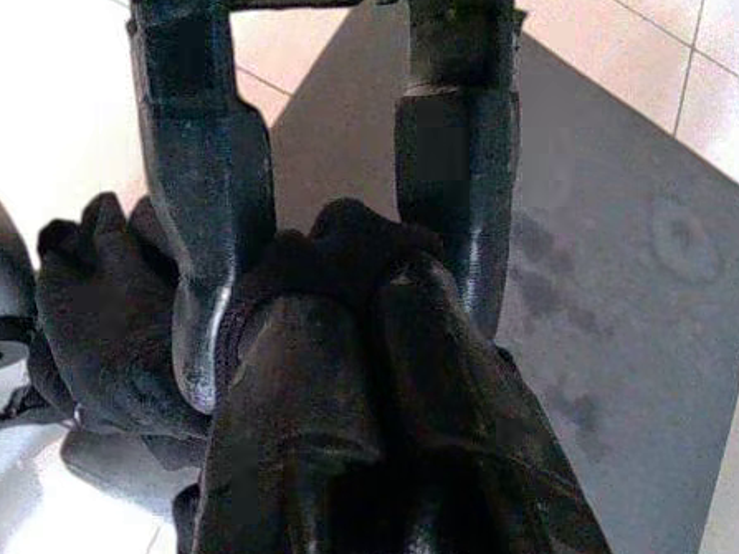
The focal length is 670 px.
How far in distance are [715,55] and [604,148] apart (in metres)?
0.75

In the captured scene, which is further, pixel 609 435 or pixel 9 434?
pixel 9 434

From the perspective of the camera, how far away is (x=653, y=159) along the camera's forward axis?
0.67 m

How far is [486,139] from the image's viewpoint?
0.13 meters

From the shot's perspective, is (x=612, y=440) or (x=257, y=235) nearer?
(x=257, y=235)

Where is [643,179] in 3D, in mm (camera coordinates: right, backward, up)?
(258, -654, 91)

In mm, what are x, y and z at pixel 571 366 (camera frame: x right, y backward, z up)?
(160, -541, -72)

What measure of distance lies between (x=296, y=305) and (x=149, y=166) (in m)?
0.04

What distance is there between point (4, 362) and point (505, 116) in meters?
0.40

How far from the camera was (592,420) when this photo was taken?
526 mm

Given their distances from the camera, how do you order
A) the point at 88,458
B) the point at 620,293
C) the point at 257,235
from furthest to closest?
the point at 620,293 > the point at 88,458 > the point at 257,235

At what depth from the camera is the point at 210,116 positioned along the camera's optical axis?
0.342 ft

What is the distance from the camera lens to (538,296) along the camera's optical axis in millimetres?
559

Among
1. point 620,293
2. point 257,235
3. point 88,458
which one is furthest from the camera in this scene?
point 620,293

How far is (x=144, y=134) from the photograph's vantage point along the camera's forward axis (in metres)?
0.11

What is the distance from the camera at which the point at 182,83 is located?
10.2 cm

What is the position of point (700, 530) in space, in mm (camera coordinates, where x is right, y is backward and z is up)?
(253, -522, -195)

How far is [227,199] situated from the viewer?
106 mm

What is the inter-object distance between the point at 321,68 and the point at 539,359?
31.1 centimetres

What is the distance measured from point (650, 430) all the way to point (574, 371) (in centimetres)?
7.6

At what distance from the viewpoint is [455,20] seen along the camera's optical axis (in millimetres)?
134
